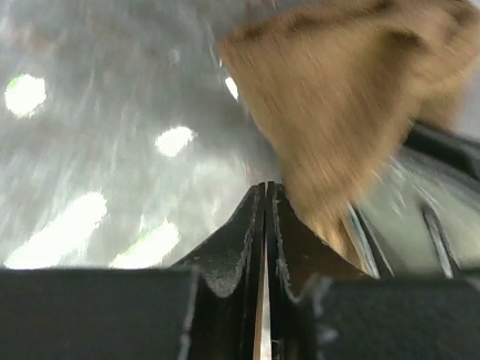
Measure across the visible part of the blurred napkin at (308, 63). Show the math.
Real span ≈ 5.5 cm
Edges: (252, 25), (407, 130)
Span in pixels = √((407 - 252)² + (130 - 25)²) = 187 px
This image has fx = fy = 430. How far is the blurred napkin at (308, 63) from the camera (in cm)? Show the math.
Depth = focal length × real span / span in pixels = 430 × 5.5 / 187 = 12.6 cm
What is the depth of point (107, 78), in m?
0.115
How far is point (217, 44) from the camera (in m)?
0.121
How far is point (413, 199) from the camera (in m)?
0.132
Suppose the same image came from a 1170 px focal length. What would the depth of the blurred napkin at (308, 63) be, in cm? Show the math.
Depth = focal length × real span / span in pixels = 1170 × 5.5 / 187 = 34.4 cm
